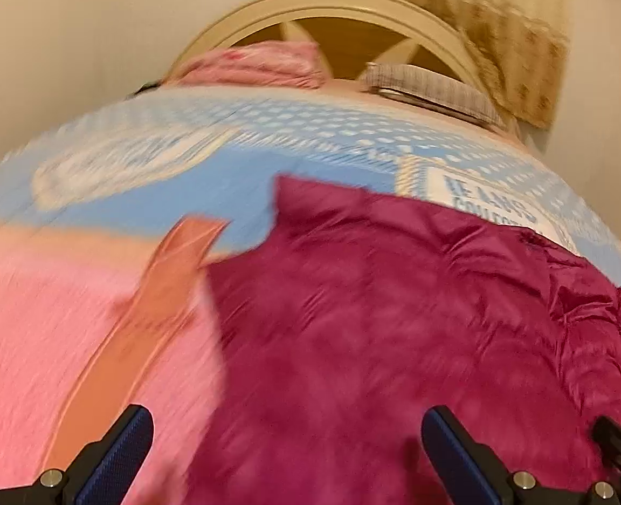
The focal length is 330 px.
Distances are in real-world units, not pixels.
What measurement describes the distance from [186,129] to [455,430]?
610mm

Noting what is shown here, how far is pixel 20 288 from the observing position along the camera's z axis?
19.4 centimetres

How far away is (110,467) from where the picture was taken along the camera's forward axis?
6.0cm

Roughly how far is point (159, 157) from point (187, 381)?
0.366 metres

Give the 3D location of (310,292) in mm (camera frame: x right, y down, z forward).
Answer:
(0, 23, 189)

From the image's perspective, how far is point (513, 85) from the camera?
125.6 cm

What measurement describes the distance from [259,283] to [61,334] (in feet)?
0.447

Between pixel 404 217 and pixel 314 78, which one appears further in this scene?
pixel 314 78

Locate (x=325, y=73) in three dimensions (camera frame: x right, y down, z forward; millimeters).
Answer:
(86, -888, 1470)

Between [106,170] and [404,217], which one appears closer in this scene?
[404,217]

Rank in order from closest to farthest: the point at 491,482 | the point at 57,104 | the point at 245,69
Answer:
the point at 491,482 < the point at 245,69 < the point at 57,104

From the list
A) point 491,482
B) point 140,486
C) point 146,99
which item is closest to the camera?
point 491,482

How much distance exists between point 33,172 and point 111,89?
1678mm

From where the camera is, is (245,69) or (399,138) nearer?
(399,138)

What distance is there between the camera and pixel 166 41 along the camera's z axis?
1446 millimetres

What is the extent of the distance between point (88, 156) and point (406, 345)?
0.538 metres

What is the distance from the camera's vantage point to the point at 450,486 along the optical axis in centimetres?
7.3

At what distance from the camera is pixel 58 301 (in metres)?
0.189

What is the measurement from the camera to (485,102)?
3.796 feet

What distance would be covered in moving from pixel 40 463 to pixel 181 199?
0.891 ft

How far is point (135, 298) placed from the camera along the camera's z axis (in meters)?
0.203

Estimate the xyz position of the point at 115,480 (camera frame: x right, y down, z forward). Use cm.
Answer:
(-5.1, 5.7, 6.0)

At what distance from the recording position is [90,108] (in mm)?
1526
